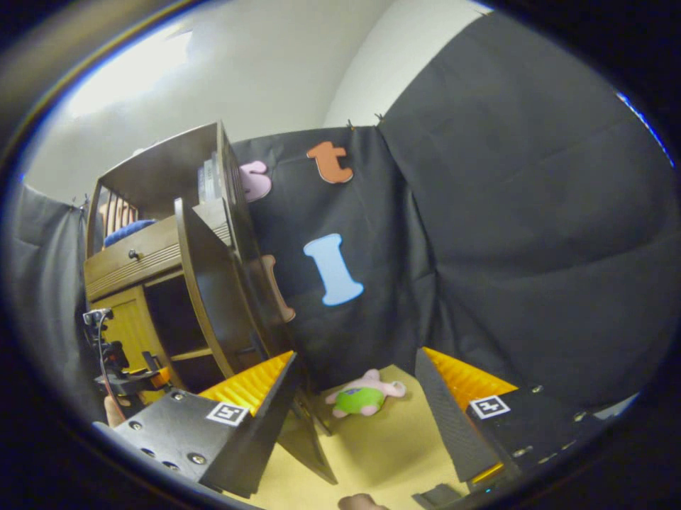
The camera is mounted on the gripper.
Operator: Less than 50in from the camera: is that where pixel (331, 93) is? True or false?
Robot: False.
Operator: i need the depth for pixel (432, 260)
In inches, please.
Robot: 38.9in.
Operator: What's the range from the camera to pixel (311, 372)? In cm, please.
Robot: 80.7cm.
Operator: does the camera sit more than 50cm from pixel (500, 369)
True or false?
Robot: True.
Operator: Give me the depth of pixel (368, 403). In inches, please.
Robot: 19.2in.
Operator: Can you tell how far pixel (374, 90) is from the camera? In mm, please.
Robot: 1468mm.
